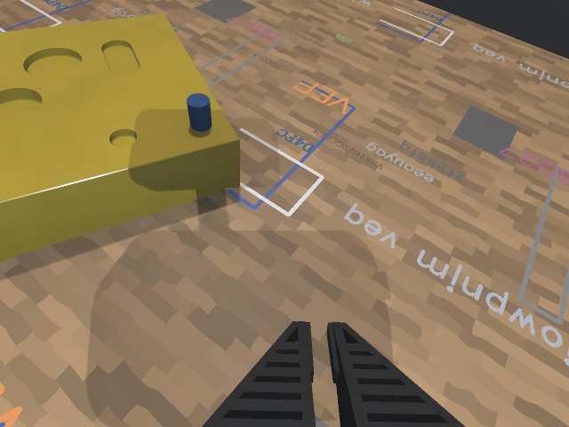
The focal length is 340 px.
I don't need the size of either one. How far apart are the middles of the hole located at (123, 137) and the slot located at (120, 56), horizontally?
approximately 0.08 m
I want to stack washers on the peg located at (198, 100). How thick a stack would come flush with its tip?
approximately 0.02 m
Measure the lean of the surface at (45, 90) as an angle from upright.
approximately 90°
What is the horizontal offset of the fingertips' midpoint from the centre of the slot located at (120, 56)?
approximately 0.24 m
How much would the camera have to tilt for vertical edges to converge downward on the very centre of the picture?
approximately 36°
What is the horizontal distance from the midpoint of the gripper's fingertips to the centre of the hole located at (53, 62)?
approximately 0.25 m
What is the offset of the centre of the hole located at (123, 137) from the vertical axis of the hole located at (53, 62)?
approximately 0.09 m
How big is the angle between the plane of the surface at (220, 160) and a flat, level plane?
approximately 90°
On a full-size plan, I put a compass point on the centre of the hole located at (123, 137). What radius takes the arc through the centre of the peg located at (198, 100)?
approximately 0.05 m
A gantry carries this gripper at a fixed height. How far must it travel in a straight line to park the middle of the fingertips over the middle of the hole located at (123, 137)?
approximately 0.16 m
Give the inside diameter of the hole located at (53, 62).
approximately 0.04 m
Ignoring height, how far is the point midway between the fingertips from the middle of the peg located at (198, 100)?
approximately 0.15 m
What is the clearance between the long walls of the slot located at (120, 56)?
approximately 0.02 m
